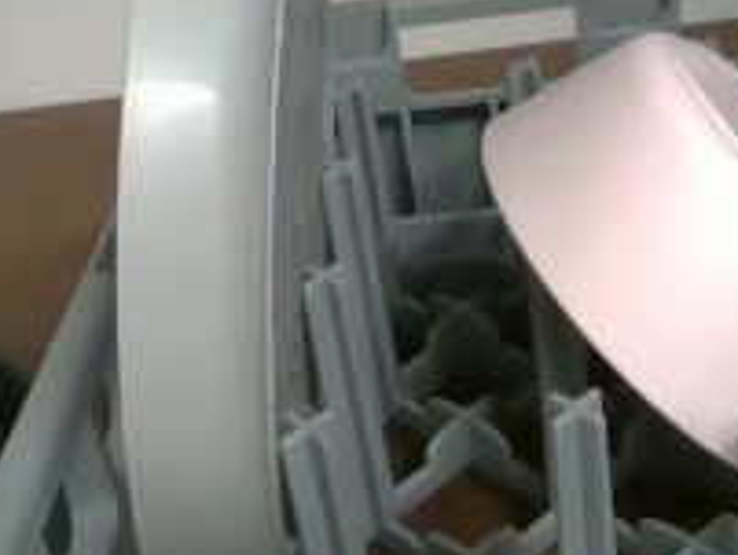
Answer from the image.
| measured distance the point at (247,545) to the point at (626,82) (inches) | 5.5 |
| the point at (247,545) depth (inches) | 8.8 |
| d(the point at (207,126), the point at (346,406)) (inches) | 4.8 |
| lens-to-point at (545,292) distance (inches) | 11.4 |
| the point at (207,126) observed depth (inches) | 7.7 |
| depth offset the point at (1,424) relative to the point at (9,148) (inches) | -9.0 |
